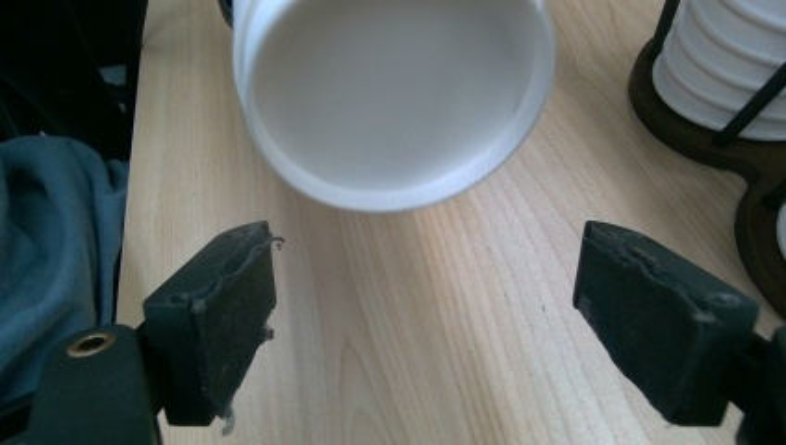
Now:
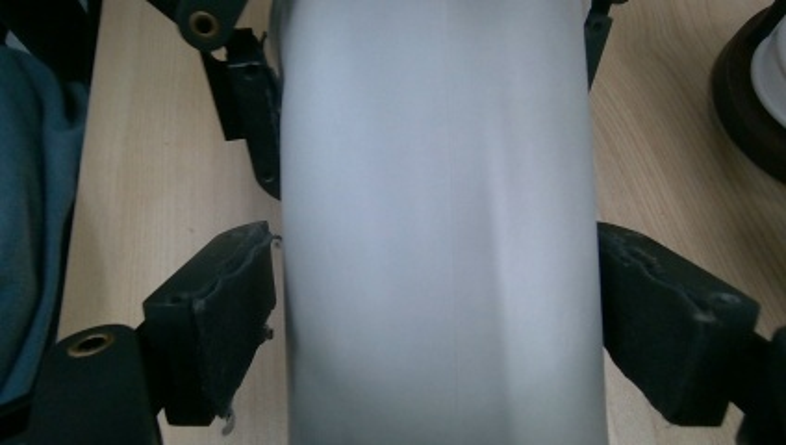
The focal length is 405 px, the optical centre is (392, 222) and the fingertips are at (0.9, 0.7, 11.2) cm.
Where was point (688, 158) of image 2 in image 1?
[618, 151]
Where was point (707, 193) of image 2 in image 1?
[636, 176]
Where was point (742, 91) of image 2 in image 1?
[649, 94]
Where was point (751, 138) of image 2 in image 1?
[662, 128]
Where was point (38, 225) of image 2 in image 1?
[95, 267]
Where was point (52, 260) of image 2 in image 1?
[107, 295]
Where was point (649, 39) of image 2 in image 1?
[576, 66]
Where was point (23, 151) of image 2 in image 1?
[81, 210]
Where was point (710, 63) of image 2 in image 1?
[626, 78]
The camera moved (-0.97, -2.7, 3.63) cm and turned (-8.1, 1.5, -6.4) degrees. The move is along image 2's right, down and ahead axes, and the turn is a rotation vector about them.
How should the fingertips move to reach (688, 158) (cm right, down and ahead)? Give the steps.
Match in image 1: (618, 151)
Lens distortion: small
With the camera's turn undone = (618, 151) rotated by (8.1, -1.5, 6.4) degrees = (621, 118)
Disparity in x = 621 − 688 = -67 px
Pixels from centre = 621 − 392 = 229 px
Depth = (focal length × move right − pixels from centre × move ahead) ÷ disparity = (405 × (-0.97) − 229 × 3.63) ÷ (-67) = (-392.85 − 831.27) ÷ (-67) = -1224.12 ÷ (-67) = 18.3 cm
Right of the camera ≈ 13.6 cm
Down from the camera ≈ -2.9 cm
Offset = (right, down, depth) − fingertips = (13.6, -2.9, 18.3) − (0.9, 0.7, 11.2) = (12.7, -3.6, 7.1) cm
Would the fingertips close on that exact spot? no
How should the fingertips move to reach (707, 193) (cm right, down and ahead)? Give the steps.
Match in image 1: (636, 176)
Lens distortion: small
With the camera's turn undone = (636, 176) rotated by (8.1, -1.5, 6.4) degrees = (634, 145)
Disparity in x = 634 − 707 = -73 px
Pixels from centre = 634 − 392 = 242 px
Depth = (focal length × move right − pixels from centre × move ahead) ÷ disparity = (405 × (-0.97) − 242 × 3.63) ÷ (-73) = (-392.85 − 878.46) ÷ (-73) = -1271.31 ÷ (-73) = 17.4 cm
Right of the camera ≈ 13.7 cm
Down from the camera ≈ -1.2 cm
Offset = (right, down, depth) − fingertips = (13.7, -1.2, 17.4) − (0.9, 0.7, 11.2) = (12.8, -1.9, 6.2) cm
Would the fingertips close on that exact spot? no
